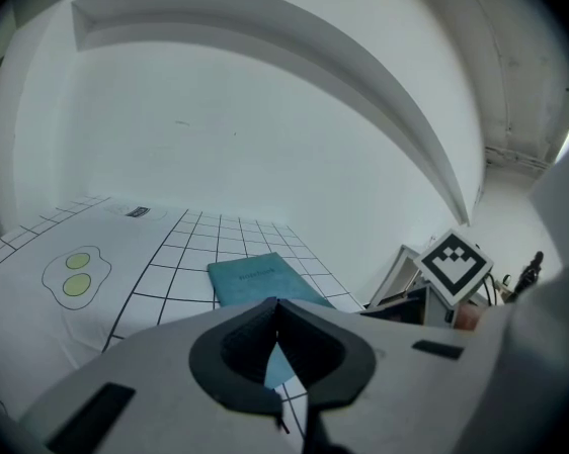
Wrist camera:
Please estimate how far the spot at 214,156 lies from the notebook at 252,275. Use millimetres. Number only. 409
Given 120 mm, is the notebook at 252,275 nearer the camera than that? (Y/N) N
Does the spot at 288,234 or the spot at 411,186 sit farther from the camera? spot at 411,186
